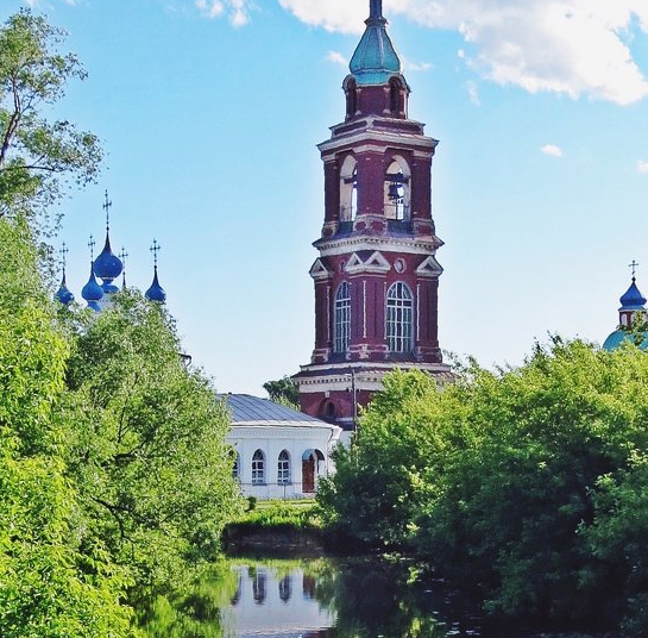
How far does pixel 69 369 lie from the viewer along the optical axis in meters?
28.4

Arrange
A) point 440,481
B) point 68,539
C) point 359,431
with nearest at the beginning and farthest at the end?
point 68,539
point 440,481
point 359,431

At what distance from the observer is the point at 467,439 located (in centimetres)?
4461

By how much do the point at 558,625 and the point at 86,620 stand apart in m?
25.1

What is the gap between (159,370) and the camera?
32.0m

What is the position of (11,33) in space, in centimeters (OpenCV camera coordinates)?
(-640, -584, 2828)

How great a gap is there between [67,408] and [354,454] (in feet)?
115

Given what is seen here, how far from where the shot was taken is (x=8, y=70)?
28479mm

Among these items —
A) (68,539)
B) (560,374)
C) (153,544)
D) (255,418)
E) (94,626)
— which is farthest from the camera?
(255,418)

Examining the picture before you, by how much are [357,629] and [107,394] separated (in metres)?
11.5

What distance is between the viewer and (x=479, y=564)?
41.0 meters

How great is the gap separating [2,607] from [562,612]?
25208 mm

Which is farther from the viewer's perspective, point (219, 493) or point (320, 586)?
point (320, 586)

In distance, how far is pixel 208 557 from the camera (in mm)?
42840

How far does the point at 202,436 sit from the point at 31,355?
22.8m

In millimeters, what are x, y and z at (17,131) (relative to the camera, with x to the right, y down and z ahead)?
(-6391, -3907, 28794)

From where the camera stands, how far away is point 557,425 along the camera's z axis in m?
34.4

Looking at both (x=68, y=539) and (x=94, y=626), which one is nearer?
(x=94, y=626)

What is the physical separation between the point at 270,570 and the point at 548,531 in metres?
20.6

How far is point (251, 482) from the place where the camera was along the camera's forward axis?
77.9 meters

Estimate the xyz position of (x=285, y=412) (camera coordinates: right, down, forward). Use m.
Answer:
(-2.21, 5.45, 80.02)

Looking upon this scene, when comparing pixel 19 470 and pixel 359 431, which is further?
pixel 359 431

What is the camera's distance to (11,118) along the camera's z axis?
28577mm
